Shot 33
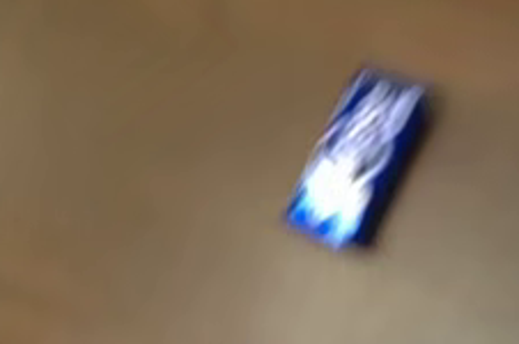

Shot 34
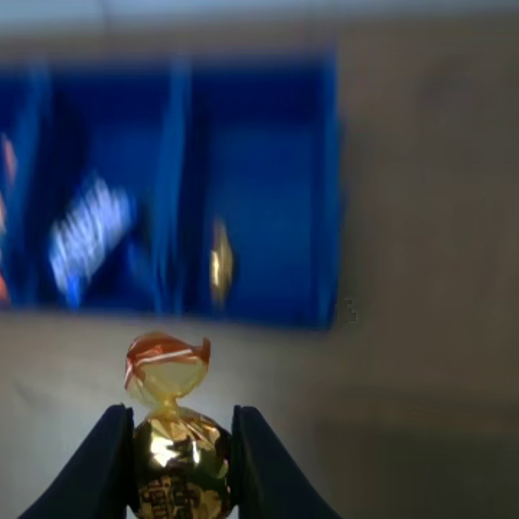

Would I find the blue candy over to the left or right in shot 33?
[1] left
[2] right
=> 2
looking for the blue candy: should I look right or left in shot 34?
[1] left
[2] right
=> 1
